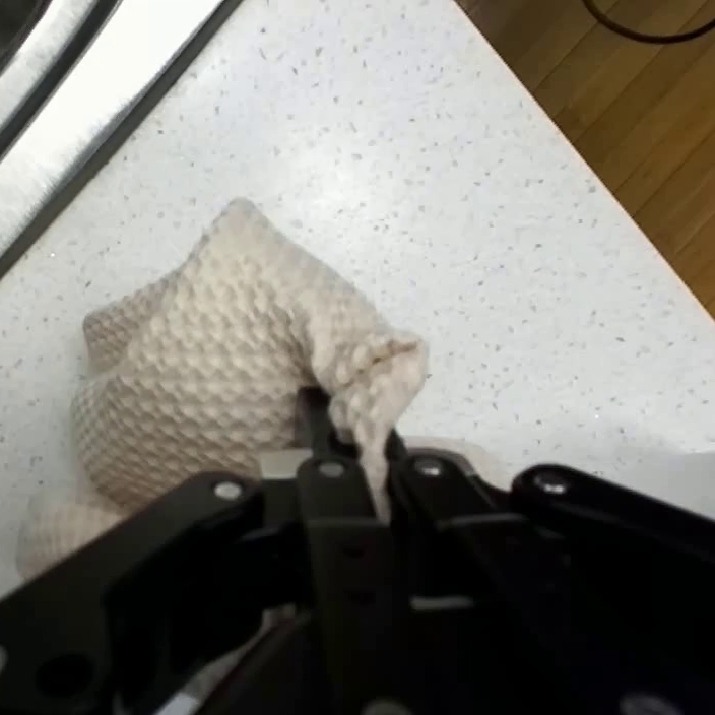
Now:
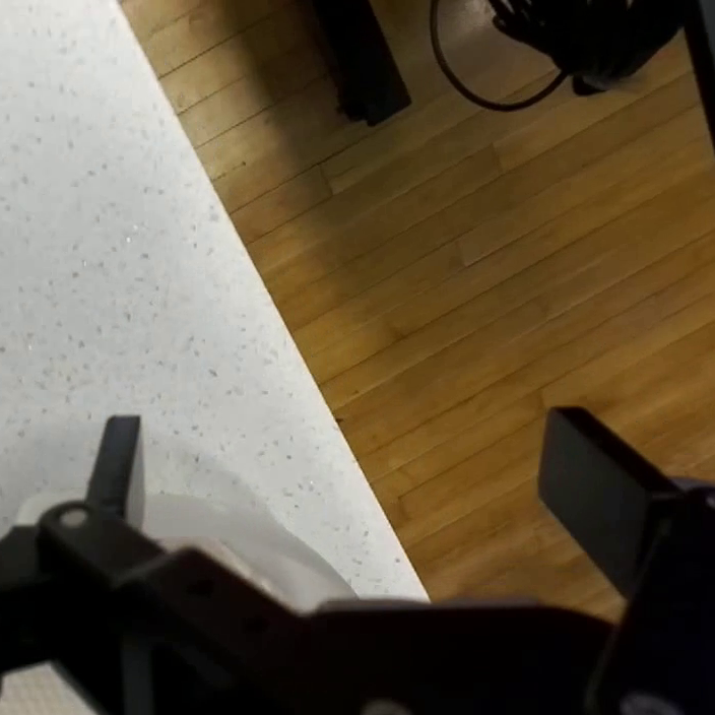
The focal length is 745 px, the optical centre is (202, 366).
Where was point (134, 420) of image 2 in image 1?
on the gripper
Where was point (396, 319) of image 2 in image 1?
hidden
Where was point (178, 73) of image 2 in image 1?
hidden
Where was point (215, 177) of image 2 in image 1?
hidden
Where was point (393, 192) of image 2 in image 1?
hidden
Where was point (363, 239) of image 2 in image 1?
hidden
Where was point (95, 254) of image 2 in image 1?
[501, 281]
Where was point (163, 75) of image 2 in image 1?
hidden
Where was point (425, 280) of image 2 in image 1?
hidden
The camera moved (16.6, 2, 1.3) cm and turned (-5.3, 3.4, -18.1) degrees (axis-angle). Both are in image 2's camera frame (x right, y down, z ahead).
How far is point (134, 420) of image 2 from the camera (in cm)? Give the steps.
Match in image 1: it moves with the camera, so can't triangulate
Depth ≈ 14.9 cm
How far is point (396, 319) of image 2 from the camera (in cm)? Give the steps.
Match in image 1: hidden, so can't triangulate
Depth ≈ 123.6 cm
